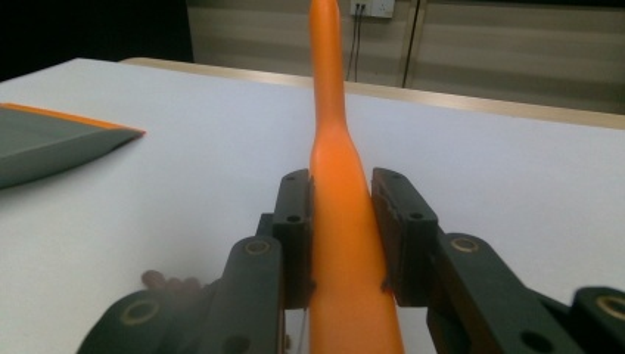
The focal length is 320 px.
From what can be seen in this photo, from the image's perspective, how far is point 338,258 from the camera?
83 millimetres

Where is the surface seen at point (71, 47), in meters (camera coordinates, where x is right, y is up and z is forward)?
(-0.632, 0.337, 0.835)

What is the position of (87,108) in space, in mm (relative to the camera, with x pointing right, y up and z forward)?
(-237, 72, 336)

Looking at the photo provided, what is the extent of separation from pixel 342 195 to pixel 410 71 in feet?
4.615

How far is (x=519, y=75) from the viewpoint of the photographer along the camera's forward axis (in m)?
1.229

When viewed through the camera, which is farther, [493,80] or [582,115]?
[493,80]

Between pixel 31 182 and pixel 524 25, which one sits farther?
pixel 524 25

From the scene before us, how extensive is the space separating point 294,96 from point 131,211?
0.713 feet

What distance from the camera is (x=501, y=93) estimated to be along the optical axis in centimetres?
128.4

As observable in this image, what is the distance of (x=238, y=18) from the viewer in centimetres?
141.2

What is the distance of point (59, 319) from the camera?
14.6cm

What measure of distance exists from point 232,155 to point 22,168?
0.464 feet

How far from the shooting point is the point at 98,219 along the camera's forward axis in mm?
200

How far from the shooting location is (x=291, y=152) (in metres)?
0.266

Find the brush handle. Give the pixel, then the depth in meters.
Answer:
[335,148], 0.111 meters

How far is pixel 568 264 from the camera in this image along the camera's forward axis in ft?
0.572

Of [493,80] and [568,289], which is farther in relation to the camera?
[493,80]

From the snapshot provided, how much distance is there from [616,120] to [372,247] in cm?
44.5
